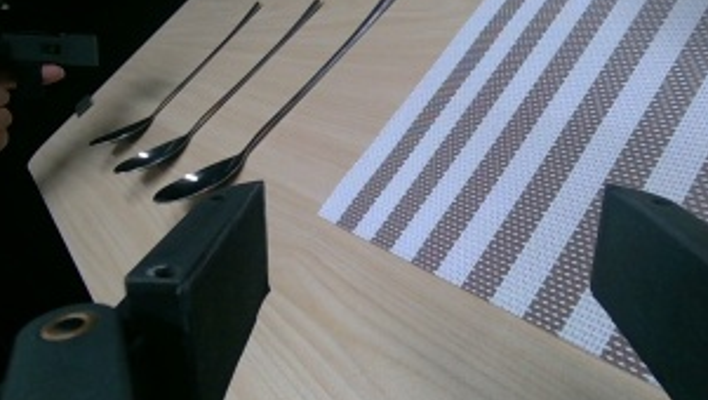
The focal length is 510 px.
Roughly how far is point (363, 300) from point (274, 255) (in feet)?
0.192

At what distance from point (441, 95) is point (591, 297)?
0.383 feet

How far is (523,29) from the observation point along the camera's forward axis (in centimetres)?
21.3

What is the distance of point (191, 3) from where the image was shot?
0.611 metres

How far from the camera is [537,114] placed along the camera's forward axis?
18.0 centimetres

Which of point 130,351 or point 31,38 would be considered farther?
point 31,38

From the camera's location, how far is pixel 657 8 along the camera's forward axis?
175mm

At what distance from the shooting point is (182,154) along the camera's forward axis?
34.3 centimetres

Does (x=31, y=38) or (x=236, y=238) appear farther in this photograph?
(x=31, y=38)

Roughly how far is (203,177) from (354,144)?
0.093 m

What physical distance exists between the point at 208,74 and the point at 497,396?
14.14 inches

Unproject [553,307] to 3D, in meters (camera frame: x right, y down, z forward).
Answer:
(0.053, 0.028, 0.135)

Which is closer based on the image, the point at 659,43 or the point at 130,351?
the point at 130,351

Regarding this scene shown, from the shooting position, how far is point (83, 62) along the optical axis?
0.416 m

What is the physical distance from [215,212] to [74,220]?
342 millimetres

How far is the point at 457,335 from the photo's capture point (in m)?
0.147

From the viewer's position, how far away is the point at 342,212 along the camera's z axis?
0.691 ft

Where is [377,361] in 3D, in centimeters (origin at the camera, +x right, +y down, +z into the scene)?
(0.7, 4.9, 15.8)

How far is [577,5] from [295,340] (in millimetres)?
172

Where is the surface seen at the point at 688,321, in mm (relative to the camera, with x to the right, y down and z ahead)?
(44, 16, 66)

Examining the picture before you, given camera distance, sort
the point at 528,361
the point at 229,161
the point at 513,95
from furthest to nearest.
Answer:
1. the point at 229,161
2. the point at 513,95
3. the point at 528,361

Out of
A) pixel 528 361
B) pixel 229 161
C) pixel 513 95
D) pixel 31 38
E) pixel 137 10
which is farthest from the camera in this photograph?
pixel 137 10

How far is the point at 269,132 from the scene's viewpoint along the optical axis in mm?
291
